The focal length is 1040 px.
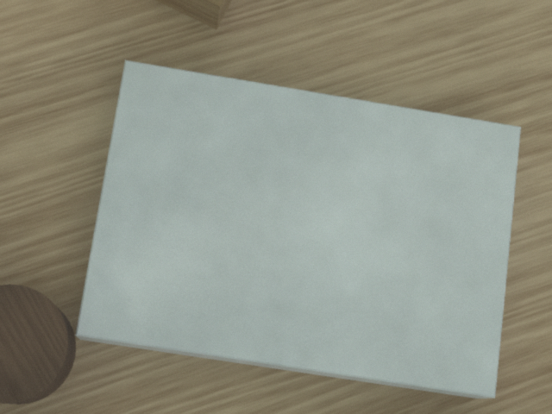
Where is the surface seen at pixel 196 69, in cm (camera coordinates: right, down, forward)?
(-4.4, -7.5, 56.8)

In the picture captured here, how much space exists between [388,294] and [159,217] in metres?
0.121

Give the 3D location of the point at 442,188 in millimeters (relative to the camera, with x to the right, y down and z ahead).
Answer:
(86, -10, 537)

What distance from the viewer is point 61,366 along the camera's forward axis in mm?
486

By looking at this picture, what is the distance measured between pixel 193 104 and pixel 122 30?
0.232 ft

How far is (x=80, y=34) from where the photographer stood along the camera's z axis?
565 millimetres

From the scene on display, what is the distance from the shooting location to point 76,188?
0.549 m

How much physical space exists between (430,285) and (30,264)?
0.675 feet

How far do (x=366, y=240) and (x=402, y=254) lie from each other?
0.064 feet

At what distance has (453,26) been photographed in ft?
1.931

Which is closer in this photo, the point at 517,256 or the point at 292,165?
the point at 292,165

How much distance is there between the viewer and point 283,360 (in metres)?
0.512

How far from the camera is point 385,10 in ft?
1.923

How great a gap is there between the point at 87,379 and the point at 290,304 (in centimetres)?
11.1

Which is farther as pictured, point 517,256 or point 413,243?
point 517,256

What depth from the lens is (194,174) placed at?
1.723 feet

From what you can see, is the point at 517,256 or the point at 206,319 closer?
the point at 206,319

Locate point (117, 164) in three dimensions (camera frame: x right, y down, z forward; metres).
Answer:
(-0.079, -0.021, 0.522)

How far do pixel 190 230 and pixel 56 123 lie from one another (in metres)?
0.099

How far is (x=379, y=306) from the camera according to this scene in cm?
52.2

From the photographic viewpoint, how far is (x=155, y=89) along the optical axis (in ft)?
1.744
